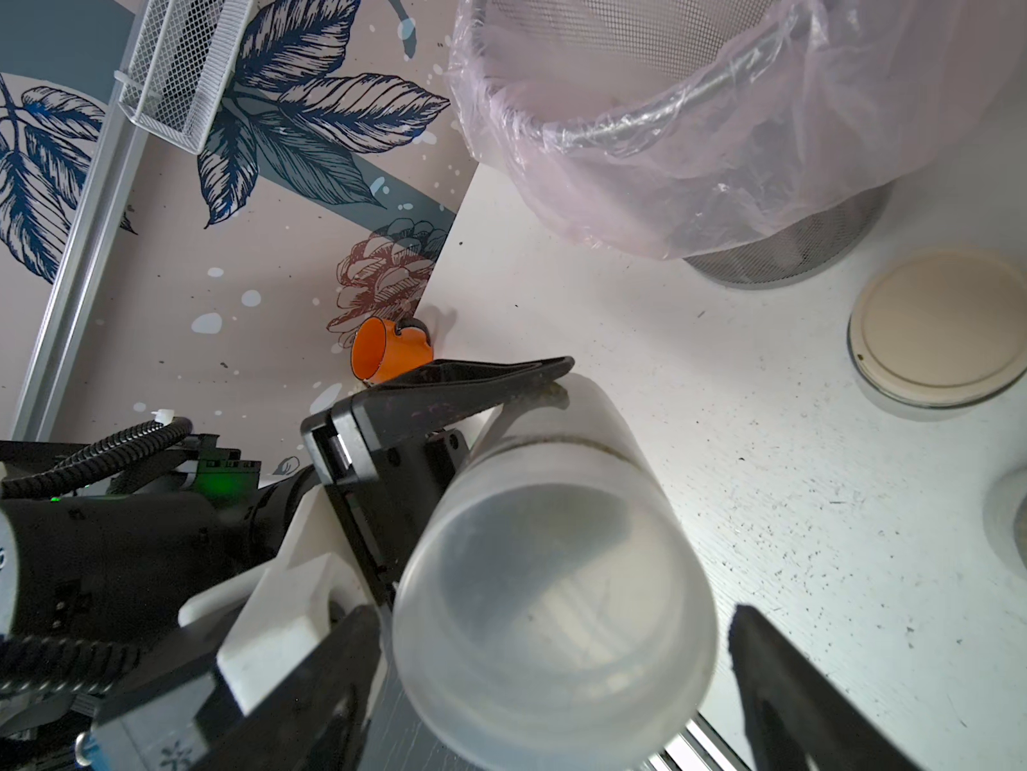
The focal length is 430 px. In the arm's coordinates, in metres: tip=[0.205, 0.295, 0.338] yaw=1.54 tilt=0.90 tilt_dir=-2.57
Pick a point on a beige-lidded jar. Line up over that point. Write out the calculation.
Beige-lidded jar: pixel (949, 330)
Spot straight below the gripper: (783, 533)
Gap right in the image ≈ 0.106 m
Gap up in the image ≈ 0.107 m
Image right, in the arm's axes = (cos(yaw), sin(yaw)) = (cos(1.54), sin(1.54)) = (0.031, 1.000)
Image up, in the arm's axes = (-sin(yaw), cos(yaw)) = (-1.000, 0.031)
Move = gap right · image right + gap up · image up = 0.106 · (0.031, 1.000) + 0.107 · (-1.000, 0.031) = (-0.104, 0.109) m
Target = tip + move = (0.205, 0.295) + (-0.104, 0.109) = (0.101, 0.404) m
Distance to move = √((-0.104)² + 0.109²) = 0.151 m
Lined up to begin with (within 0.02 m)? 0.151 ≥ 0.02, so no
